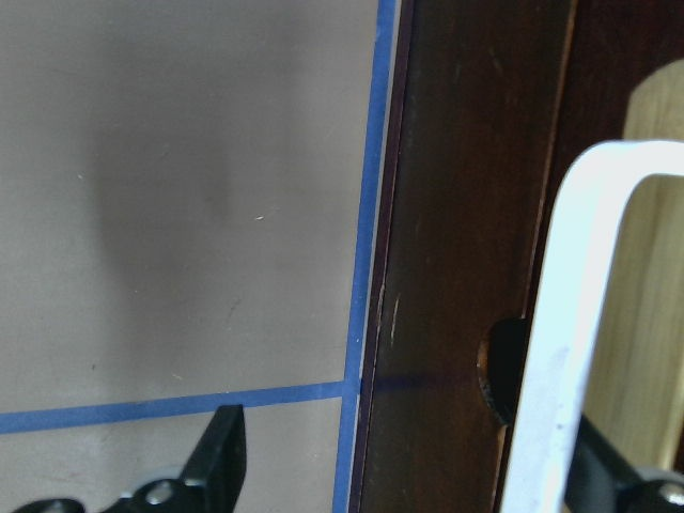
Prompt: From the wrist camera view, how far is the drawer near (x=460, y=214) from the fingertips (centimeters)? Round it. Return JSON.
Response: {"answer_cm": 9}

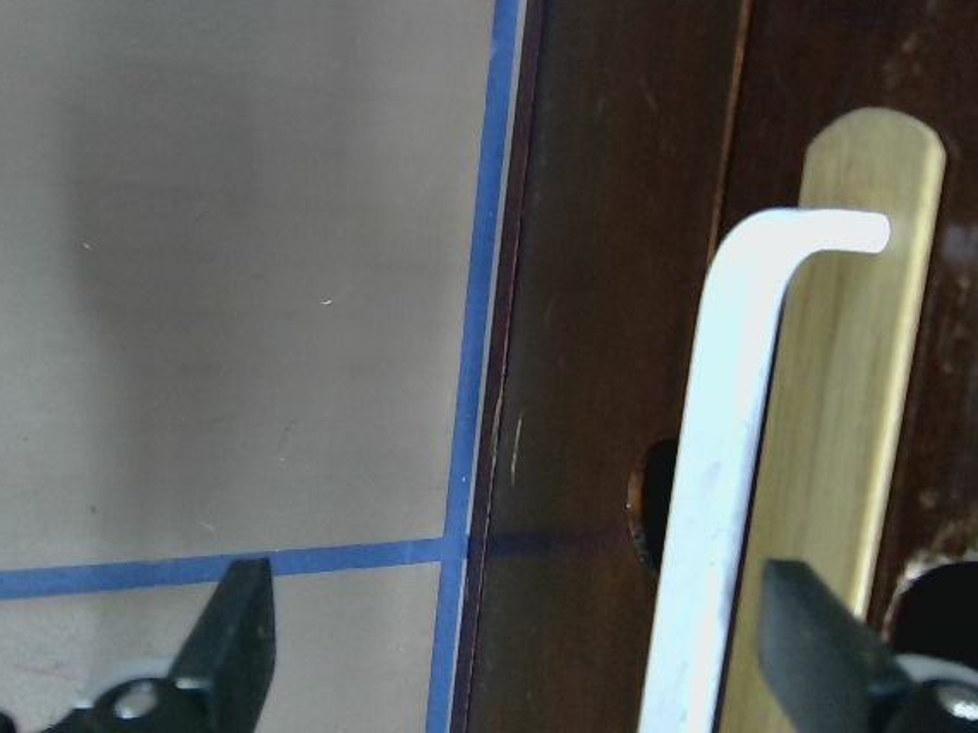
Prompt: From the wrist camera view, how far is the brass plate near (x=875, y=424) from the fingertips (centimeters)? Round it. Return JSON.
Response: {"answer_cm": 8}

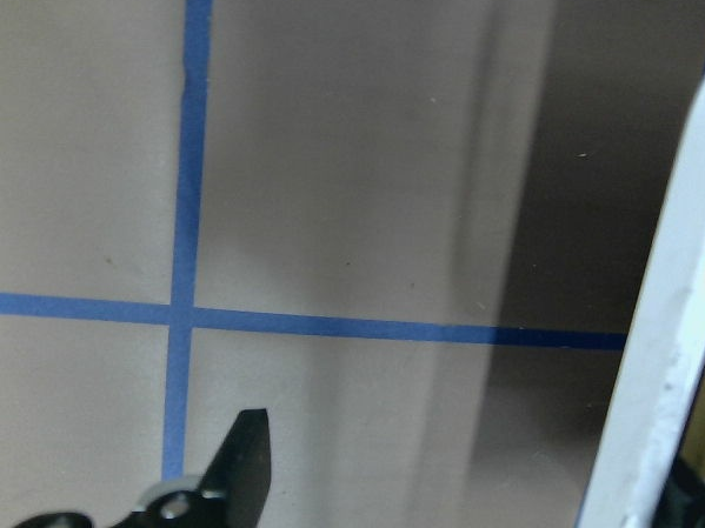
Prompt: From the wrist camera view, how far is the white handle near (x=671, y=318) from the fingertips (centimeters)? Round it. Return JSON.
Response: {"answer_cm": 7}

